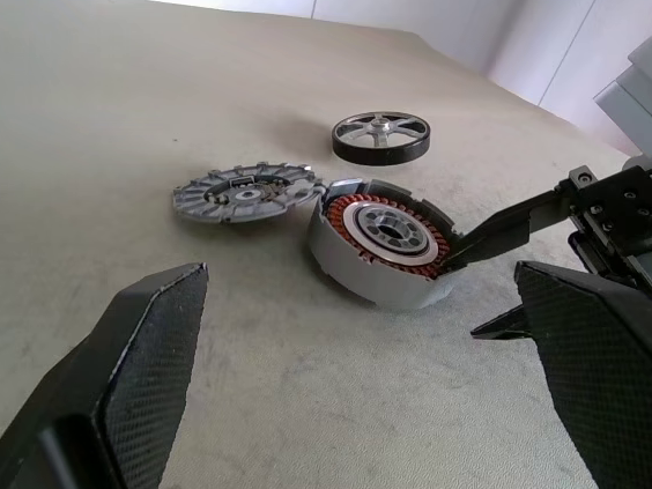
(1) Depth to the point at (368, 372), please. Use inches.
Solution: 8.2 inches
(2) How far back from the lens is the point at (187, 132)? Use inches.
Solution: 14.0 inches
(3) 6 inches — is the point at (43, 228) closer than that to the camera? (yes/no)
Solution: no
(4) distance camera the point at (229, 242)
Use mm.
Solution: 259 millimeters
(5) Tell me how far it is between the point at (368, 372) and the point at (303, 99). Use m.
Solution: 0.341 meters
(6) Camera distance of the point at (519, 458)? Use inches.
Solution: 7.5 inches
